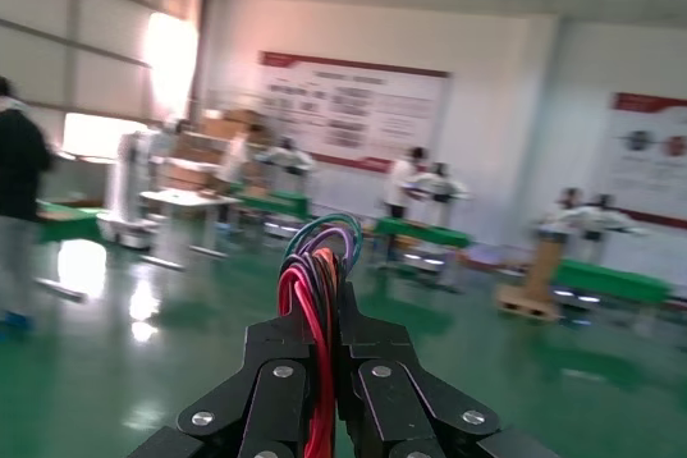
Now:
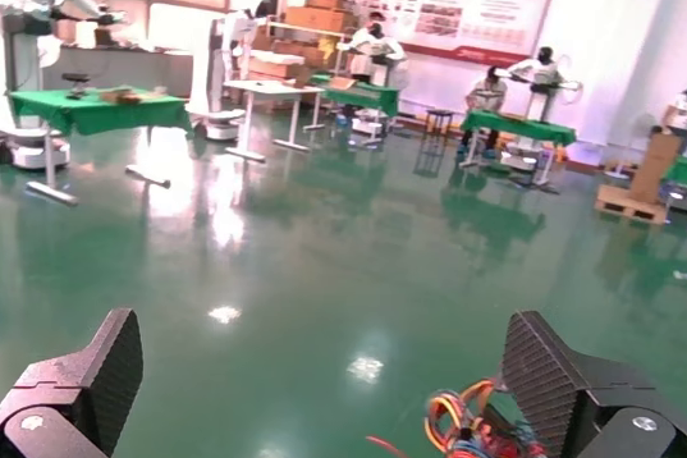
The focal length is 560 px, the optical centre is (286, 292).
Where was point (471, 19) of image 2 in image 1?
[374, 134]
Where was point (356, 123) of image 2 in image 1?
[272, 228]
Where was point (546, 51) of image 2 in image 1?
[440, 166]
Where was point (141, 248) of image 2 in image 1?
[50, 370]
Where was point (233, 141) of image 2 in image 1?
[149, 249]
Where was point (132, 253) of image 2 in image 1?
[40, 377]
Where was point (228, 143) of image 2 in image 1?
[144, 251]
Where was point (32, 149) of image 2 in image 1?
out of view
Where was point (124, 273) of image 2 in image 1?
[30, 400]
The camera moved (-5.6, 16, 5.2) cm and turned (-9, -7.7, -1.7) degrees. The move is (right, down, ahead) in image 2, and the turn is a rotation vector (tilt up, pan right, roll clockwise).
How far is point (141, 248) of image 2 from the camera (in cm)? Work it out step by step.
Same point in image 1: (50, 370)
Lens distortion: small
Corrected for the turn = (50, 370) rotated by (9, 7.7, 1.7) degrees = (135, 274)
Disparity in y = 274 − 248 = 26 px
Pixels from centre = 274 − 292 = -18 px
Depth = (focal length × move down − pixels from centre × move ahead) / disparity = (560 × 16 − (-18) × 5.2) / 26 = (8960 − (-93.6)) / 26 = 9053.6 / 26 = 348.2 cm
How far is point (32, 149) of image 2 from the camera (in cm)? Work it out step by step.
Same point in image 1: out of view, so can't triangulate
Depth ≈ 436.4 cm
